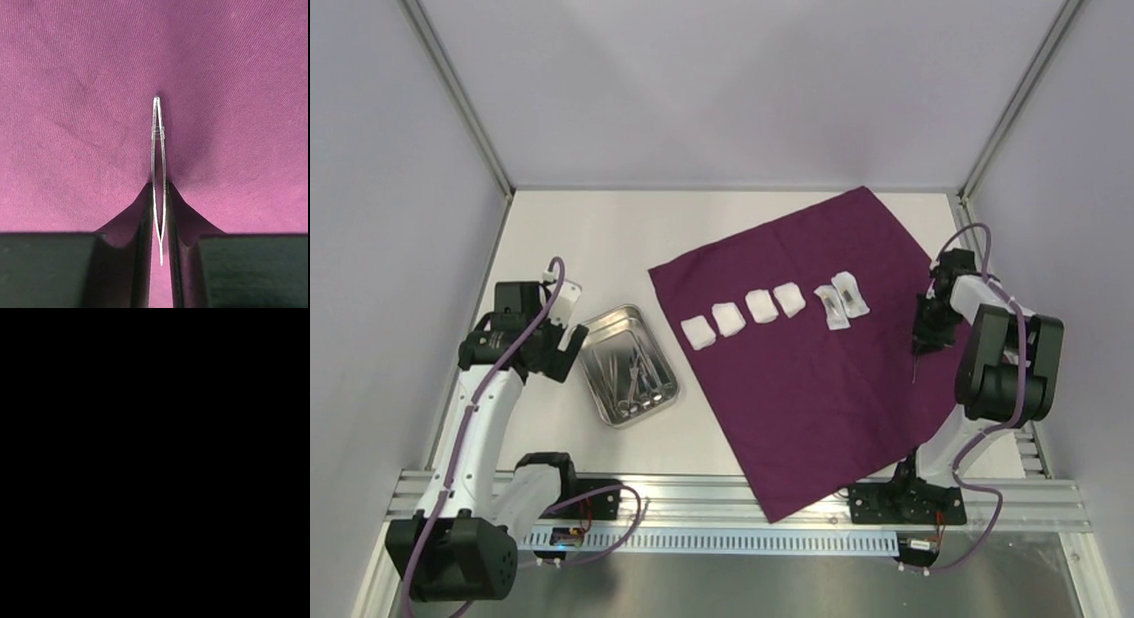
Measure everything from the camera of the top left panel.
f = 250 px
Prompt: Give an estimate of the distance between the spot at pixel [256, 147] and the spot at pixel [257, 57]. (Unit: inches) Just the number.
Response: 1.9

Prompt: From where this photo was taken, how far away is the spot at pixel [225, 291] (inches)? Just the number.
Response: 1.2

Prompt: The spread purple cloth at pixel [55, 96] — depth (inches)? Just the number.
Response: 4.5

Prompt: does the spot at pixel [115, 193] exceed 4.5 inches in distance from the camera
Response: yes

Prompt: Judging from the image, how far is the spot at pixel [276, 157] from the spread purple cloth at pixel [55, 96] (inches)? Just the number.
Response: 4.5

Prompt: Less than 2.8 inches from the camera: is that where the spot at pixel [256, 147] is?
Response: no

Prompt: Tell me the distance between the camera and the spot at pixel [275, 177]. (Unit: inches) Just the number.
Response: 5.5

